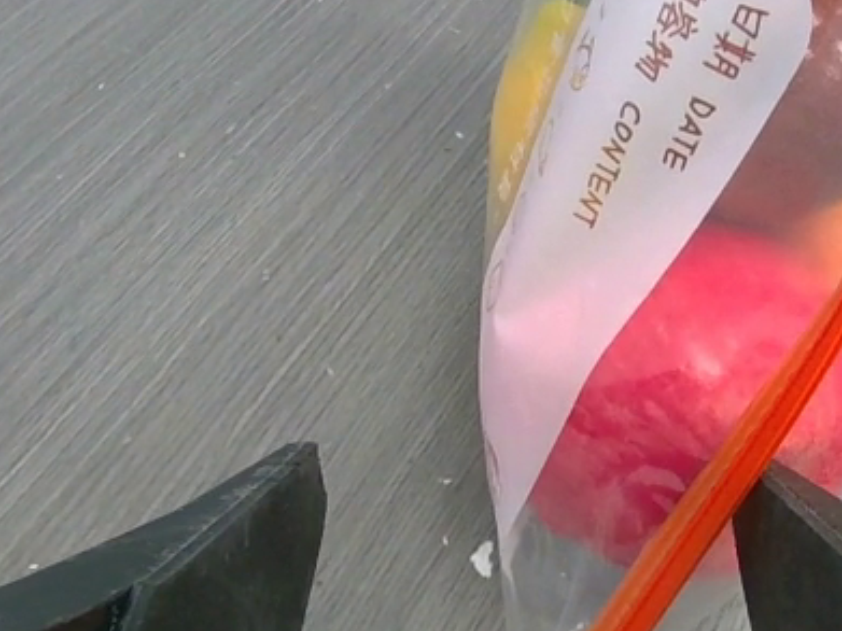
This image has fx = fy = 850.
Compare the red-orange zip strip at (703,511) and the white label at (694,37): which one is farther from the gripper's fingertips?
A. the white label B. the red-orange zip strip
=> A
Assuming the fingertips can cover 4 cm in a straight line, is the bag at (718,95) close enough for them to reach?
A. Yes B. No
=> B
